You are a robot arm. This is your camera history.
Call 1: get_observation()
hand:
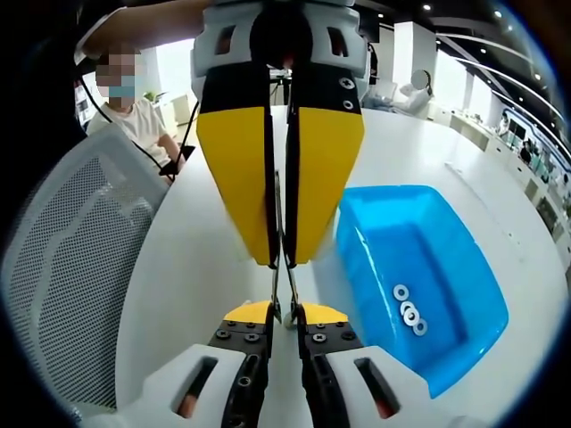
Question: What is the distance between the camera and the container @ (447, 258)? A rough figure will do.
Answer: Roughly 14 centimeters.

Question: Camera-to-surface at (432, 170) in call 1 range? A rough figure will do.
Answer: 29 centimeters.

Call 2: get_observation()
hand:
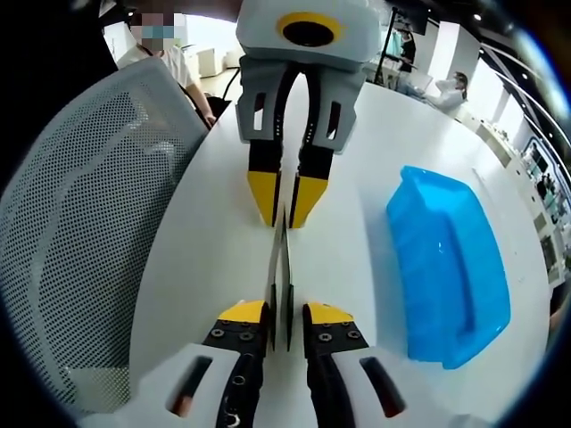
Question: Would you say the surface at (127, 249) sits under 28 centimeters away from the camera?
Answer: yes

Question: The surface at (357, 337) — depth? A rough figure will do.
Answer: 6 centimeters or so.

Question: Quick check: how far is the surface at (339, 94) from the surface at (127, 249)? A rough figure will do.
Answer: My estimate is 23 centimeters.

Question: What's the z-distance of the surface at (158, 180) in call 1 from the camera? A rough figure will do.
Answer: 24 centimeters, roughly.

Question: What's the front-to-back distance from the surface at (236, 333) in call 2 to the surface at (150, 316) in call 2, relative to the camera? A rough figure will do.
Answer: Estimated 3 centimeters.

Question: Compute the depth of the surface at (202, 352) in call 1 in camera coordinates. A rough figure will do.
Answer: The depth is 5 centimeters.

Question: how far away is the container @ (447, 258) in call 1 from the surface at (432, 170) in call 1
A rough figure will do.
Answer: Around 25 centimeters.

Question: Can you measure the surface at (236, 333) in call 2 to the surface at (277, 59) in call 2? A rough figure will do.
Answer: It's about 15 centimeters.

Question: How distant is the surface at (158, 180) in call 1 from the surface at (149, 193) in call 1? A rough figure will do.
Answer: About 3 centimeters.

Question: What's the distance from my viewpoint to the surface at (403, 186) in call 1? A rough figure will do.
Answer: Roughly 16 centimeters.

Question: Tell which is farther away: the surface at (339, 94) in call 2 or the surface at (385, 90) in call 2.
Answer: It would be the surface at (385, 90) in call 2.

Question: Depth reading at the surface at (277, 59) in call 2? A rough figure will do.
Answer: Depth: 9 centimeters.

